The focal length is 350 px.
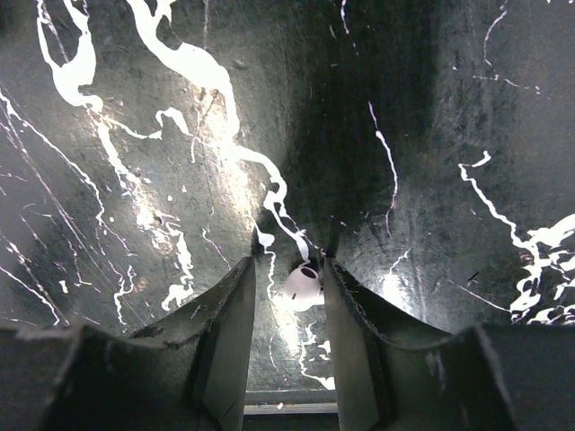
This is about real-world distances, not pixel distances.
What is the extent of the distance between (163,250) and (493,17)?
14.9 centimetres

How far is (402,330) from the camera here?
0.240 ft

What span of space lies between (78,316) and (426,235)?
18.4 cm

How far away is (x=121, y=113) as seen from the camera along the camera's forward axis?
5.09 inches

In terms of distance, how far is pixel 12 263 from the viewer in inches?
6.95

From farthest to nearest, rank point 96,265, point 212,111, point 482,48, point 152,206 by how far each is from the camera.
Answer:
point 96,265, point 152,206, point 212,111, point 482,48

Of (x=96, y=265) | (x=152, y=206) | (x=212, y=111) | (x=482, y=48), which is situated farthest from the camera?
(x=96, y=265)

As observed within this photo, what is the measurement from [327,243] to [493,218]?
0.064m

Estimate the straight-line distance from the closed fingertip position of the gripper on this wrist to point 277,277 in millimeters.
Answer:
12

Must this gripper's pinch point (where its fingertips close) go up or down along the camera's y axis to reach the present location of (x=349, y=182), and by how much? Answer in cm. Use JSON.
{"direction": "up", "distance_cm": 3.3}

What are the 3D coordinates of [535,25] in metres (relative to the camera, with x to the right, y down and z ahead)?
(0.070, -0.056, 0.100)

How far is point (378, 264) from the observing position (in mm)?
148

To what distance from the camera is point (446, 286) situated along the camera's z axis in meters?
0.150

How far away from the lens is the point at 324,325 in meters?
0.170

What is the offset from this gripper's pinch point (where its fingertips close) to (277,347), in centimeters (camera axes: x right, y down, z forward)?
(-0.5, 4.8, 3.4)

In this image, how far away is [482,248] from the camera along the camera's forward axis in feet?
0.453

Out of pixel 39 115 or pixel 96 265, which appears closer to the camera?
pixel 39 115

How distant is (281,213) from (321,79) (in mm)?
53

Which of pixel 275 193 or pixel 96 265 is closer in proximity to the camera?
pixel 275 193

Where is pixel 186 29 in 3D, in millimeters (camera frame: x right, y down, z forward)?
(-34, -61, 112)

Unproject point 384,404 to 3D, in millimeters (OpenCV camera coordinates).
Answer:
(16, 32, 61)

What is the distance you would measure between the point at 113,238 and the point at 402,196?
0.127 meters

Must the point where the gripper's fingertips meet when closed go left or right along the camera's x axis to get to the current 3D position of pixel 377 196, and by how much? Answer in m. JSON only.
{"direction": "right", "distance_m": 0.034}

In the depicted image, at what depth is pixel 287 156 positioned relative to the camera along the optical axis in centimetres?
13.0

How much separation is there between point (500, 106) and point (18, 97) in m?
0.172

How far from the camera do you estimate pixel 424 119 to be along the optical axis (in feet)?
0.383
